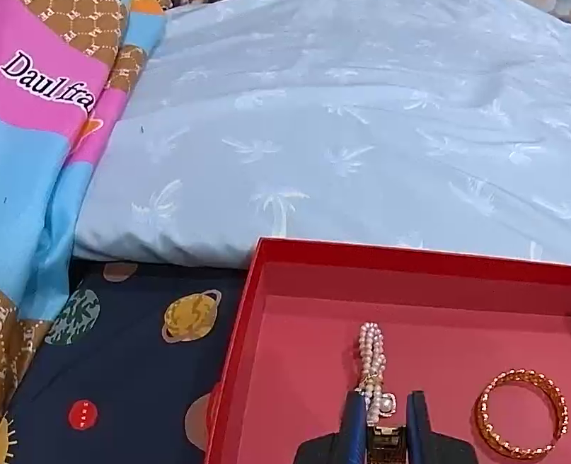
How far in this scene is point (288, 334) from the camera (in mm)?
261

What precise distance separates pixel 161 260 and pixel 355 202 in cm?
14.1

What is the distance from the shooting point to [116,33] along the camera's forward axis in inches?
17.33

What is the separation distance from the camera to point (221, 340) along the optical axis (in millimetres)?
262

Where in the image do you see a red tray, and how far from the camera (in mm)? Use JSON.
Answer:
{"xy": [431, 262], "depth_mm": 251}

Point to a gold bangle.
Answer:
(523, 412)

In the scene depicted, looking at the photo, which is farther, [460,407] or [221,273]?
[221,273]

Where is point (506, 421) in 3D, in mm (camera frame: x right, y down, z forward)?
(122, 106, 205)

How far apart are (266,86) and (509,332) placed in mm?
340

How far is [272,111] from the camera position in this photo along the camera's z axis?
1.323 ft

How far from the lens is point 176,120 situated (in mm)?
393

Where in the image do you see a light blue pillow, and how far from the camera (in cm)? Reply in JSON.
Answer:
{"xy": [419, 127], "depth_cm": 39.2}

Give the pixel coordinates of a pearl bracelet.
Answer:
(372, 354)

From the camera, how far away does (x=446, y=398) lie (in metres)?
0.22

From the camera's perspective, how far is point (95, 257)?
11.85 inches

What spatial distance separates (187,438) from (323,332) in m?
0.10

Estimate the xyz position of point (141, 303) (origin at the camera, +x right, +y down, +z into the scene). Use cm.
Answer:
(-10.2, 4.6, 29.0)

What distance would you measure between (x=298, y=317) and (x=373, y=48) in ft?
1.50

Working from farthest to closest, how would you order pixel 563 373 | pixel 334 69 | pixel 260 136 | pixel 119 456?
pixel 334 69 > pixel 260 136 > pixel 563 373 > pixel 119 456

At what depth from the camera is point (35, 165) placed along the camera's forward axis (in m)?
0.30
